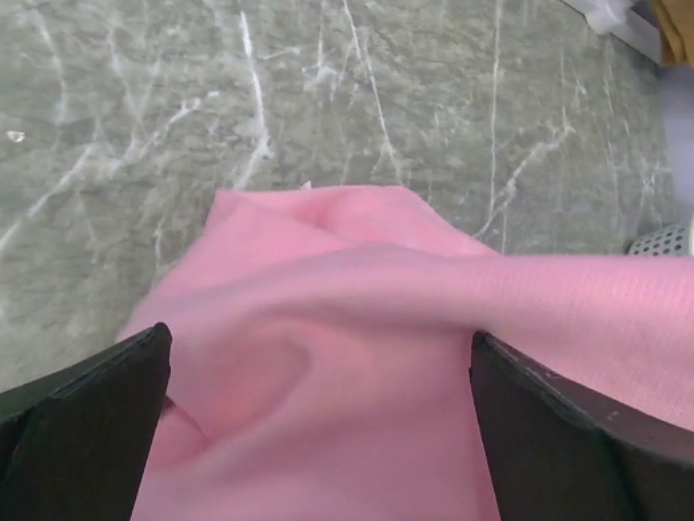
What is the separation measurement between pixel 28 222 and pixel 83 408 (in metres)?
0.209

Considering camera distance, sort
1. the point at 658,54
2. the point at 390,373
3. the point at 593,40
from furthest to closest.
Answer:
the point at 658,54, the point at 593,40, the point at 390,373

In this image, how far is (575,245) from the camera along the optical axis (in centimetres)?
56.1

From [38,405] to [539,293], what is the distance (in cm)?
11.5

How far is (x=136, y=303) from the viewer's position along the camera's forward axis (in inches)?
11.49

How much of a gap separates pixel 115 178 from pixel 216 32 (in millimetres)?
126

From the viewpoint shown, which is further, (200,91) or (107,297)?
(200,91)

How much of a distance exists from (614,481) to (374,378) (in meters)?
0.093

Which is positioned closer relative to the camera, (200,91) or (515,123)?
(200,91)

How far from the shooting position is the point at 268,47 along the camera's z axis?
0.373 m

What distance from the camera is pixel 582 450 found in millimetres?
82

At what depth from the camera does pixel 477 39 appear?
0.516 m

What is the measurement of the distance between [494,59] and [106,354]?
1.661ft

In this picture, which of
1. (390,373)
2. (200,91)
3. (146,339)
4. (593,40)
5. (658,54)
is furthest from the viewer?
(658,54)

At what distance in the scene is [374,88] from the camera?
425 mm

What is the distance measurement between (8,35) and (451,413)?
29.4cm

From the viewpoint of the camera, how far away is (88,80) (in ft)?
0.974

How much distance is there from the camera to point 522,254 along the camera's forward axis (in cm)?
50.4

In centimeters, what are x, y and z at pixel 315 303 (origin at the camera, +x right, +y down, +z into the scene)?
(-0.9, 1.3, 15.5)

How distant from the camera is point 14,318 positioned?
0.256 meters

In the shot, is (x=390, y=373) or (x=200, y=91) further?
(x=200, y=91)

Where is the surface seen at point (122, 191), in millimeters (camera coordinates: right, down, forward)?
(-129, -39, 297)

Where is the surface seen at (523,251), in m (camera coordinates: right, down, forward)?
(0.170, -0.008, 0.506)
